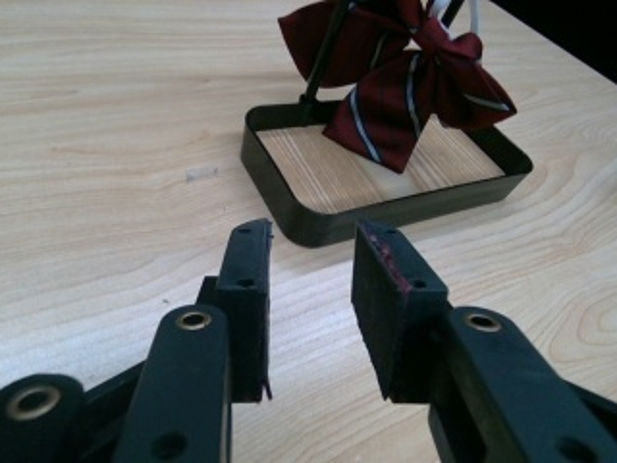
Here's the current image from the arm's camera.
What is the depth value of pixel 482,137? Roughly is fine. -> Roughly 35 cm.
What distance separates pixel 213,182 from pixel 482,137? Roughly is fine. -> Roughly 22 cm.
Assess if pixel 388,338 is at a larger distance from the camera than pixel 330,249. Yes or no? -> No.
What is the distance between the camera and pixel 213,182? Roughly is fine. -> Roughly 26 cm.
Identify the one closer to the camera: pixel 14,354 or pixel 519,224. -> Pixel 14,354.
